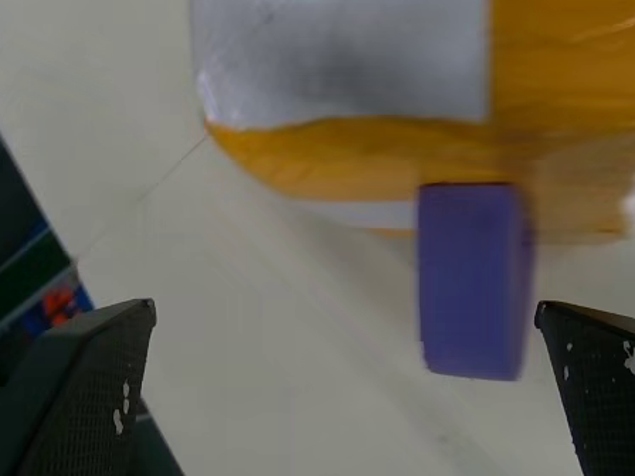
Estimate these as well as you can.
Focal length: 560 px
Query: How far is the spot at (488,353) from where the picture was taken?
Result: Somewhere near 0.131 m.
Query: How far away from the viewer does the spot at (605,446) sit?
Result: Looks like 0.081 m.
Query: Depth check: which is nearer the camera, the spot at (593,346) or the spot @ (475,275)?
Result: Going with the spot at (593,346).
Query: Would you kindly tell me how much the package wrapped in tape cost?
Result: Sorry, the photo can't show that.
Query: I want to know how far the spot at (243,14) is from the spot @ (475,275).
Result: It's about 0.072 m.
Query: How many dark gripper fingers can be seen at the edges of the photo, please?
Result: There are two dark gripper fingers visible.
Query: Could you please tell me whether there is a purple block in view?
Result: Yes, there is a purple block in view.
